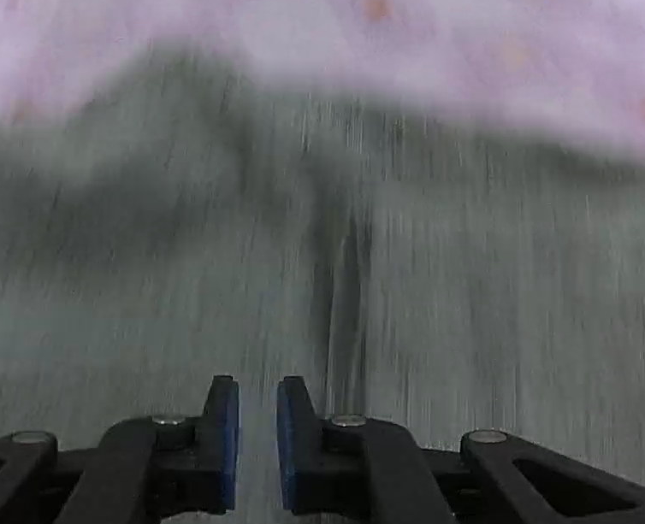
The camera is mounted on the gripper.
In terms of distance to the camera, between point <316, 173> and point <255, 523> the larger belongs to point <316, 173>.
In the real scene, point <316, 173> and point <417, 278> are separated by fifty-one millimetres, point to point.
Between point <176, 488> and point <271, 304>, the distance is one hundred eighteen millimetres.
